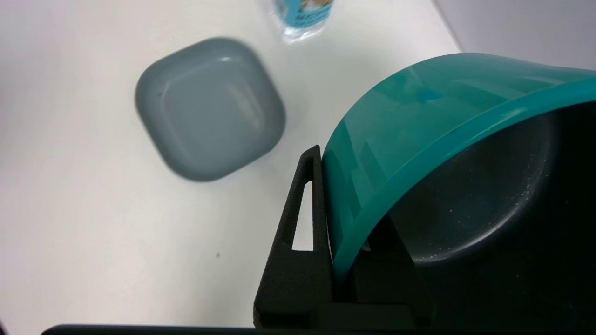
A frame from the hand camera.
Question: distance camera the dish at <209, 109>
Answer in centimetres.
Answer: 32.8 cm

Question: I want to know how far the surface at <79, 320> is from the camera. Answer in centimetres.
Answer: 28.8 cm

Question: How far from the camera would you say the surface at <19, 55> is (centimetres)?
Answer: 30.4 cm

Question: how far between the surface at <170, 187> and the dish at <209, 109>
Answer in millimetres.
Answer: 93 mm

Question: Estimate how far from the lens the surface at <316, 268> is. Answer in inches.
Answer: 2.1 in

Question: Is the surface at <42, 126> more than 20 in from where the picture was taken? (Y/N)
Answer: N

